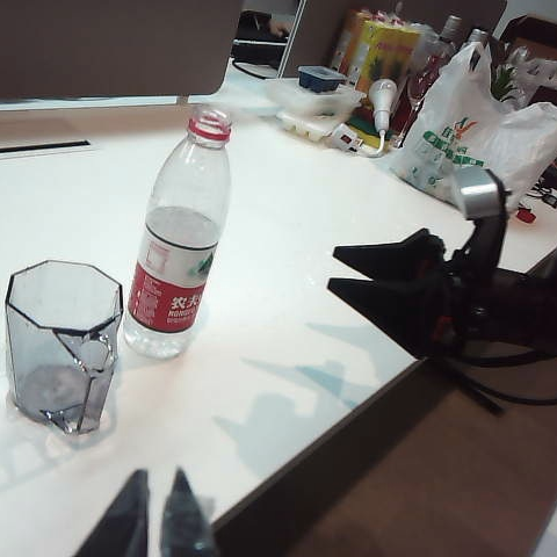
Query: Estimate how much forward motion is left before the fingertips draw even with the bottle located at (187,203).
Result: roughly 31.2 centimeters
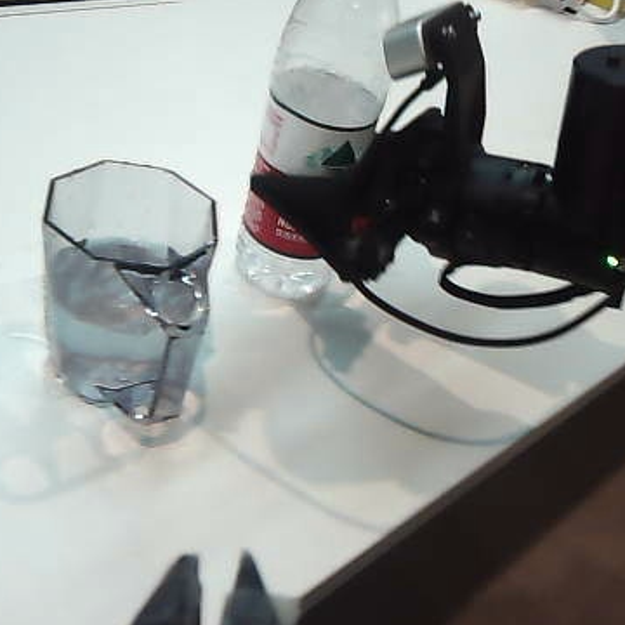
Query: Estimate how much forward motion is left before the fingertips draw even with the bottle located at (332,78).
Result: roughly 31.8 centimeters
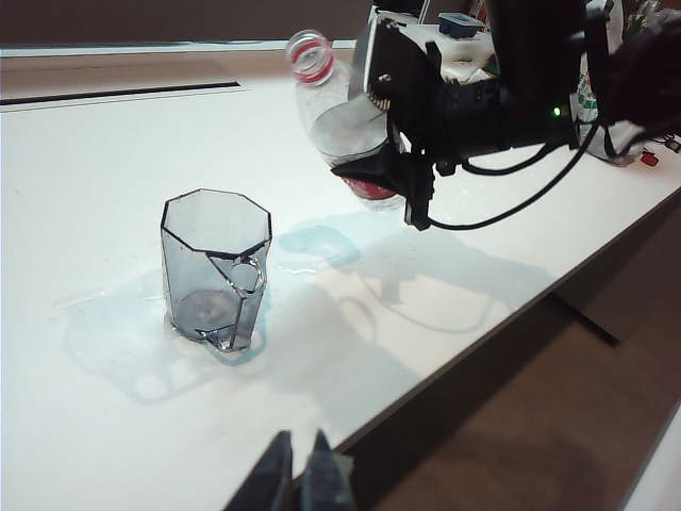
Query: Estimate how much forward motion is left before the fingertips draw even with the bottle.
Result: roughly 30.1 centimeters
